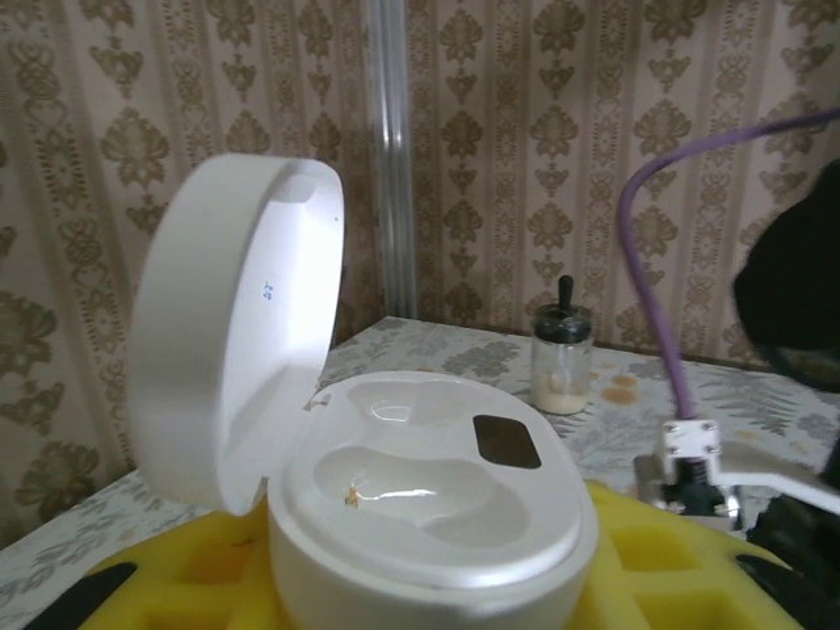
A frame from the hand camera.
**Question:** Which way should the jar located at (561, 347) slide to get farther from the centre of the photo, left or right?
[A] left
[B] right
**Answer:** [B] right

**Question:** After mirroring the image left-to-right, is the jar located at (561, 347) on the right or left side?
[A] right
[B] left
**Answer:** [B] left

